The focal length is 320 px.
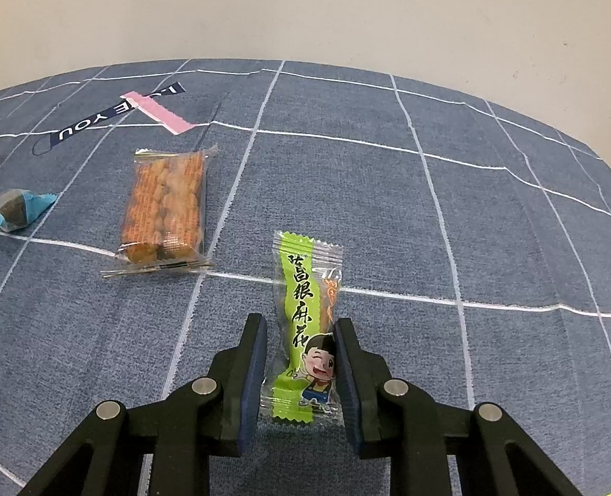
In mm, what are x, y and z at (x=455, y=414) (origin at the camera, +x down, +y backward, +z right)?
(44, -69, 40)

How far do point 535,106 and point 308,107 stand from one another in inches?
12.53

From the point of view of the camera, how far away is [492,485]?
0.143ft

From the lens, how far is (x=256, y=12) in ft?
0.939

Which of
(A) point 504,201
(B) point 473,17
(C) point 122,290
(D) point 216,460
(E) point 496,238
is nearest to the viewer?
(D) point 216,460

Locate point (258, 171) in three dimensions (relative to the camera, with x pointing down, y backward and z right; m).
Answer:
(-0.047, -0.192, -0.029)

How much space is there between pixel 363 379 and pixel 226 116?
0.220 metres

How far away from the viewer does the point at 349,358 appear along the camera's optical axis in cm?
9.3

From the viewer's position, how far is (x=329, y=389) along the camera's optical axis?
10.3 cm

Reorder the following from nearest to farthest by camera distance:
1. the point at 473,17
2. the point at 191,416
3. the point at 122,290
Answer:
1. the point at 191,416
2. the point at 122,290
3. the point at 473,17

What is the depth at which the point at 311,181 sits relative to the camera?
0.189 m

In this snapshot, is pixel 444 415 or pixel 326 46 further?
pixel 326 46

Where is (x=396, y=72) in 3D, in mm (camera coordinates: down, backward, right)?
(-206, -323, 108)

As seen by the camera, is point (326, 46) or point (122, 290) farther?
point (326, 46)

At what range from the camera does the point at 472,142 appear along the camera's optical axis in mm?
246

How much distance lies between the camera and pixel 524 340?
13.1 cm

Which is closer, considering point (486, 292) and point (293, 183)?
point (486, 292)

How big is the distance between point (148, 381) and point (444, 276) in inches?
5.77

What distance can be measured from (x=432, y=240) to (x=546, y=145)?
0.264 metres

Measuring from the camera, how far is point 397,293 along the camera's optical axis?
0.475 feet

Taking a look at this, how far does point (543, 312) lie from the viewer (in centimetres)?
14.1

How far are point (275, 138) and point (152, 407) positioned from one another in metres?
0.190

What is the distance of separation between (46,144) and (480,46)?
468mm
